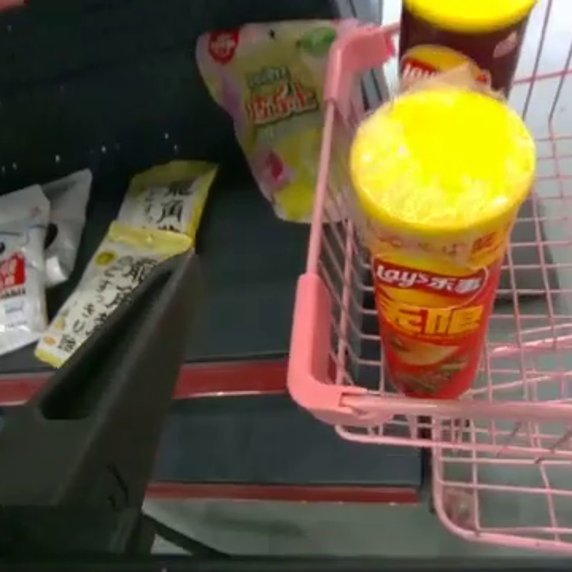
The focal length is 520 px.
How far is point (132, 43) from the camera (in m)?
0.551
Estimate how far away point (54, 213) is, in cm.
67.9
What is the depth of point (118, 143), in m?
0.676
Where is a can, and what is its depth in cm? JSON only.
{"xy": [458, 32], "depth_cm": 25.3}
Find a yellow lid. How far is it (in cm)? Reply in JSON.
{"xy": [444, 158], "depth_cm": 18.4}
